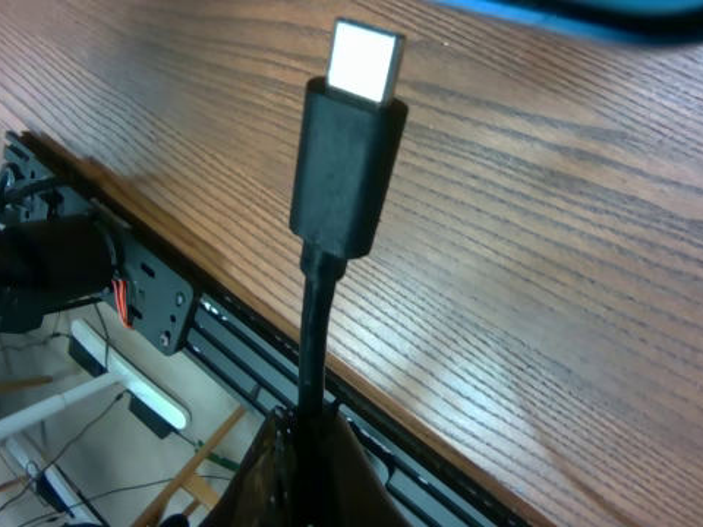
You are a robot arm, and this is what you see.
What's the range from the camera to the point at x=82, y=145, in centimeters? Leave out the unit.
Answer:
38.4
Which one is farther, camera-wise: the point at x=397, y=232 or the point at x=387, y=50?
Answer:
point at x=397, y=232
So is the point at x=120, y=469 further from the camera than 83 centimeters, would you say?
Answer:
Yes.
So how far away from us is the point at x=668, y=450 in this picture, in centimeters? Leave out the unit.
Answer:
24.2
